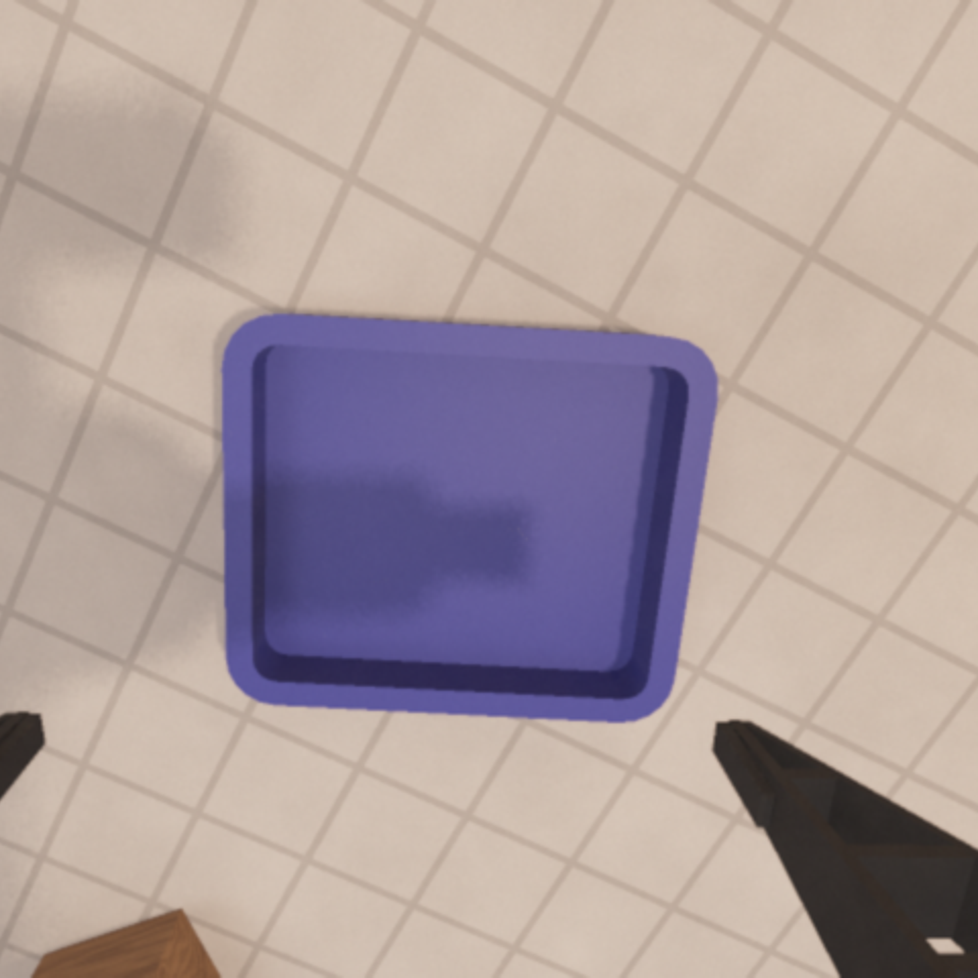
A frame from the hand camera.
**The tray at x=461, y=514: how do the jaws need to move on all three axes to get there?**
right by 1.8 centimeters, up by 0.1 centimeters, forward by 10.2 centimeters

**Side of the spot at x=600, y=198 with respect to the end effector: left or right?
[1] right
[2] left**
[1] right

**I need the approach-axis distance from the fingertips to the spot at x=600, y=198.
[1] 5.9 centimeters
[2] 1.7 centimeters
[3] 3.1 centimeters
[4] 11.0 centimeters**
[4] 11.0 centimeters

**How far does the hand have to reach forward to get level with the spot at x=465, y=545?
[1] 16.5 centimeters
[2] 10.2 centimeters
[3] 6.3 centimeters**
[2] 10.2 centimeters

